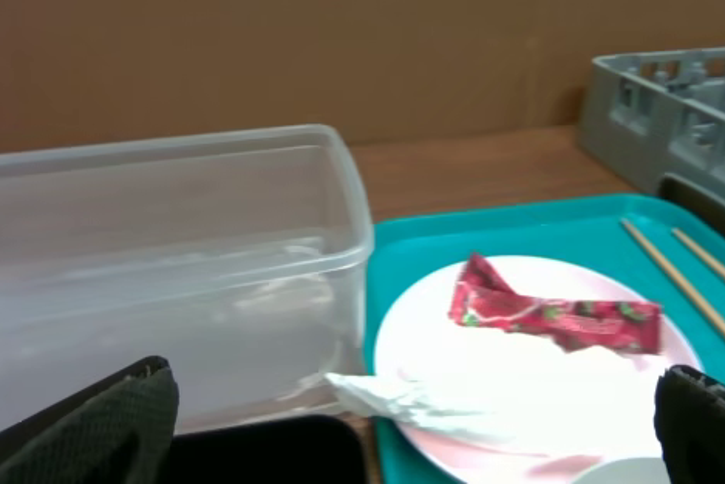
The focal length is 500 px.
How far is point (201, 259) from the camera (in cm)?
40.7
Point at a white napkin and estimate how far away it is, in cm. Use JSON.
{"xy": [518, 398], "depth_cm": 28.5}
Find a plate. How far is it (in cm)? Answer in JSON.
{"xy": [546, 277], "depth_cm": 36.3}
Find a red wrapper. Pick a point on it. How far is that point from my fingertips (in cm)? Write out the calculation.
Where the fingertips would meet: at (414, 385), depth ≈ 9.5 cm
Red wrapper: at (614, 323), depth ≈ 28.9 cm
Forward = object depth - fingertip depth = 28.9 - 9.5 = 19.4 cm
Right of the fingertips ≈ 11.3 cm
Down from the fingertips ≈ 3.3 cm
Straight-line distance = sqrt(forward^2 + right^2 + down^2) = sqrt(19.4^2 + 11.3^2 + 3.3^2) = 22.7 cm
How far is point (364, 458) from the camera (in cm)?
22.4
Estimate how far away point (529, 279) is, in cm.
36.5
